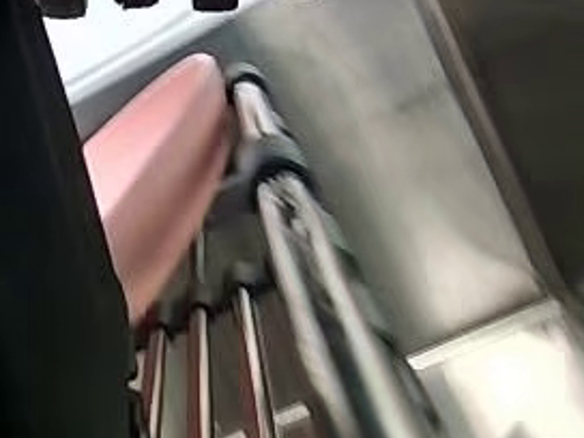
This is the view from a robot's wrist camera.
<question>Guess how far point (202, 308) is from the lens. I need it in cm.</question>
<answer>Approx. 16.5 cm</answer>
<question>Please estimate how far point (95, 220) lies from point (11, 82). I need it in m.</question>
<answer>Approx. 0.022 m</answer>
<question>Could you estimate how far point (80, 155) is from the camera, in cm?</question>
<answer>Approx. 7.1 cm</answer>
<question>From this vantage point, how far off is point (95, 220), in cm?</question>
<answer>Approx. 7.3 cm</answer>
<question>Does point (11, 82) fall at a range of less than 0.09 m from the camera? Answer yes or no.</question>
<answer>Yes</answer>
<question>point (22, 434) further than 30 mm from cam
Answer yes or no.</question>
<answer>Yes</answer>
